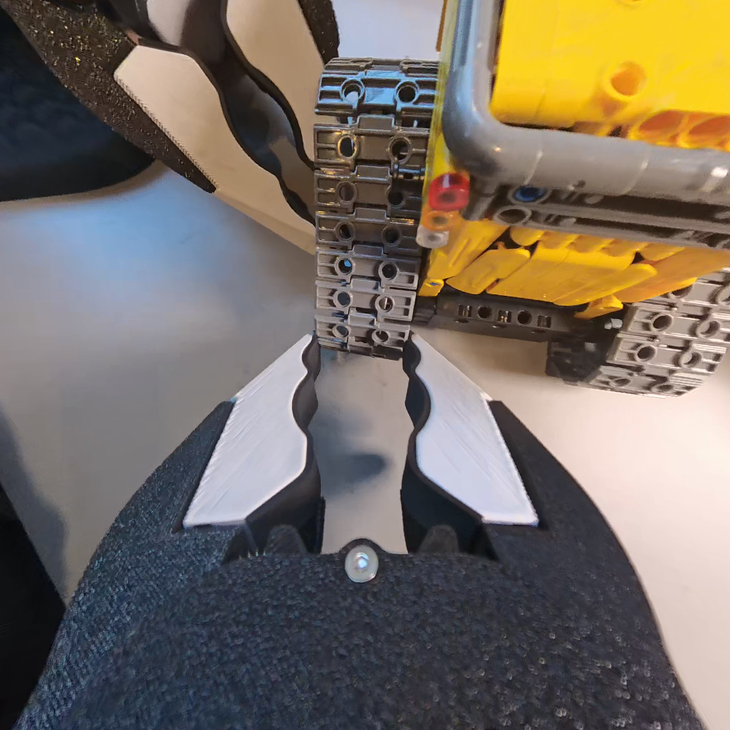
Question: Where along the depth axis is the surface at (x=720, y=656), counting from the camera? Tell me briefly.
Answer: The estimated depth of the surface at (x=720, y=656) from the camera is 145mm.

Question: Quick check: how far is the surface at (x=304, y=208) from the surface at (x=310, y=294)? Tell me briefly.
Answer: The vector from the surface at (x=304, y=208) to the surface at (x=310, y=294) has a length of 49mm.

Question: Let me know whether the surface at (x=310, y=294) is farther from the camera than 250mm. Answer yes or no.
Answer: No

